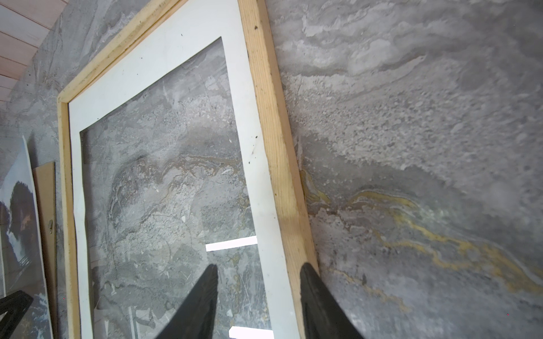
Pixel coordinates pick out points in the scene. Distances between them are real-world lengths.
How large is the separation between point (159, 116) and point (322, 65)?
0.548 feet

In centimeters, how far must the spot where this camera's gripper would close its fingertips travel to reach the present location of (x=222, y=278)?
8.1

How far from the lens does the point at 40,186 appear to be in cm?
35.5

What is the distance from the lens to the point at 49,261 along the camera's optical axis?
0.328 m

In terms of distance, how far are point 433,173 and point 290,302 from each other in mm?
116

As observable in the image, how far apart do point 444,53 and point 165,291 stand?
276mm

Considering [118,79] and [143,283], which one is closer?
[143,283]

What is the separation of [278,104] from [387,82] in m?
0.065

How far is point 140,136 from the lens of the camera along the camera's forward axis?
0.218 m

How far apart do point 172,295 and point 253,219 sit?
120 mm

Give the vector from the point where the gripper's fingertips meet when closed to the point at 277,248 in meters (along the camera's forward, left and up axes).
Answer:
(0.044, -0.015, -0.006)

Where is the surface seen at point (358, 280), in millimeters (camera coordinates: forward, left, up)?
(115, -61, -65)

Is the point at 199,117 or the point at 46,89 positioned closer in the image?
the point at 199,117

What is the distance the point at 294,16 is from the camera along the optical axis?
5.42 inches

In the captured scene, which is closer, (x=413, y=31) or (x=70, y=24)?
(x=413, y=31)

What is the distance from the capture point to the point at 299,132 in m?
0.134

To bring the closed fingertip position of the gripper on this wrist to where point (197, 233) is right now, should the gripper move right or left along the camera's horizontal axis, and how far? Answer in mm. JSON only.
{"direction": "left", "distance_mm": 55}

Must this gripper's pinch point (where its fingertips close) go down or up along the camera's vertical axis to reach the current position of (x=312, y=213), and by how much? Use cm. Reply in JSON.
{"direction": "up", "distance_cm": 2.0}

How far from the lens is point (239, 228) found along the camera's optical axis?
0.154 metres

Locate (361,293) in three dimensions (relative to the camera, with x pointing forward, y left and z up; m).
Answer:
(0.114, -0.062, -0.072)

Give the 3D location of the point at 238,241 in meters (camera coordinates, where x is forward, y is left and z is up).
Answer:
(0.154, 0.016, -0.057)

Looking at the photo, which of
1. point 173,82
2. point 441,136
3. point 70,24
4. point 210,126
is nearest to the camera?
point 441,136

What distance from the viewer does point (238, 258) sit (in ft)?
0.504

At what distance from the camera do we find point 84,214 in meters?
0.273

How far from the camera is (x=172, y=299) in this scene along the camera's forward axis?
0.613 ft

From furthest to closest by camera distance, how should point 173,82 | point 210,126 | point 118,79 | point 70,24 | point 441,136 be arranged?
1. point 70,24
2. point 118,79
3. point 173,82
4. point 210,126
5. point 441,136

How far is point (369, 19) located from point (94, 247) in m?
0.379
